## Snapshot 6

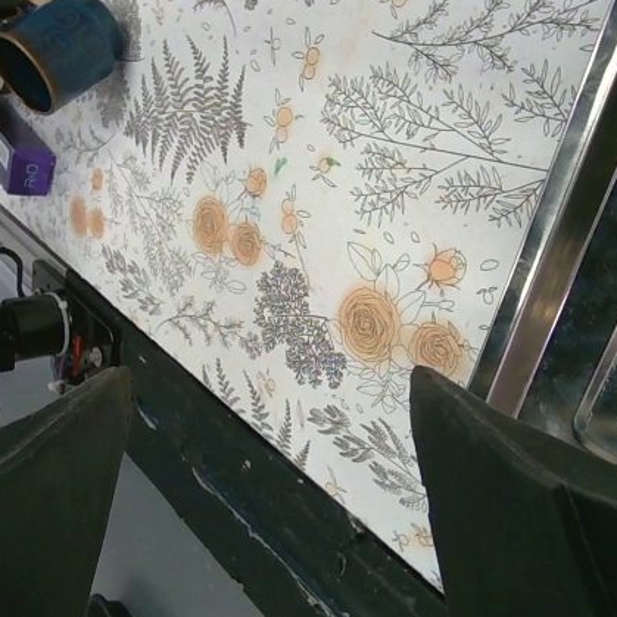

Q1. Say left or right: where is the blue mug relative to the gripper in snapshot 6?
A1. Left.

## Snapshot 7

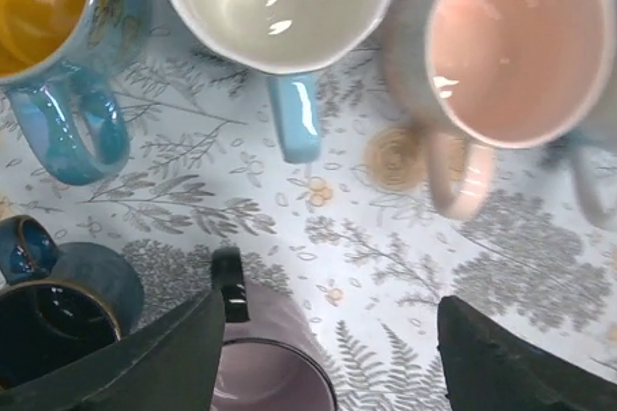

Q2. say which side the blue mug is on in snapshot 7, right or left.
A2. Left.

